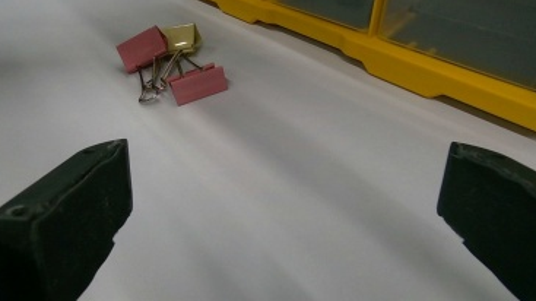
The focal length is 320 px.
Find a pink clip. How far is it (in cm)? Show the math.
Position in the image: (202, 82)
Opposite edges: (173, 91), (224, 74)
Span in pixels = sqrt((224 - 173)**2 + (91 - 74)**2) = 54 px
Real span ~ 4.1 cm
Distance = focal length * real span / span in pixels = 320 * 4.1 / 54 = 24.3 cm
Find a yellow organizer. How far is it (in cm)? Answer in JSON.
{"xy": [444, 16], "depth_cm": 20.7}
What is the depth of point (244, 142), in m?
0.213
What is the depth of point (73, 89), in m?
0.274
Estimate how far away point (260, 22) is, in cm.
33.8
